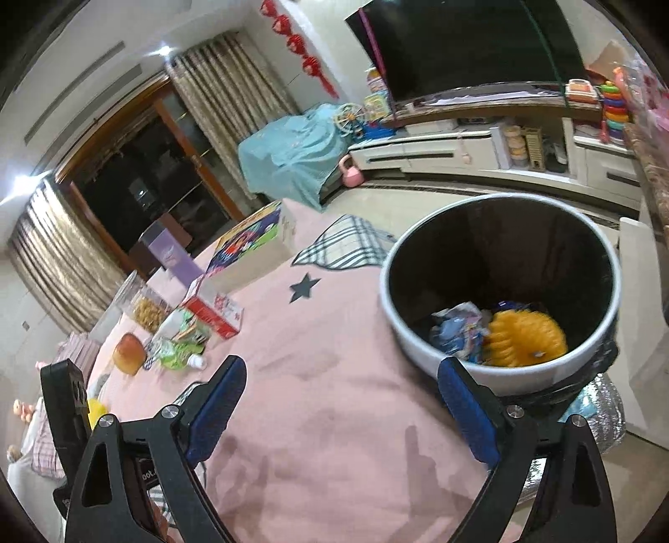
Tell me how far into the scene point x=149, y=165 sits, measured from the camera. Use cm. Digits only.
244.8
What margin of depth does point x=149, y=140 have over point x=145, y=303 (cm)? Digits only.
178.8
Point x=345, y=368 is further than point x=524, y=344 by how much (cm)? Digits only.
6.2
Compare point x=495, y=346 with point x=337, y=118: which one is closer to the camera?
point x=495, y=346
